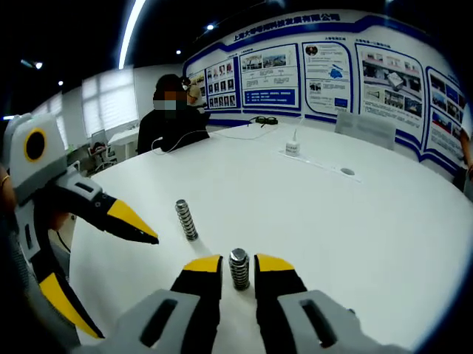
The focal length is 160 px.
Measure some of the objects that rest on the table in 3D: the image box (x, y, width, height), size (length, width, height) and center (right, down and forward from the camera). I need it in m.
metal spring: [229, 248, 21, 43]; [0.014, 0.012, 0.058]; [0.003, 0.082, 0.113] m

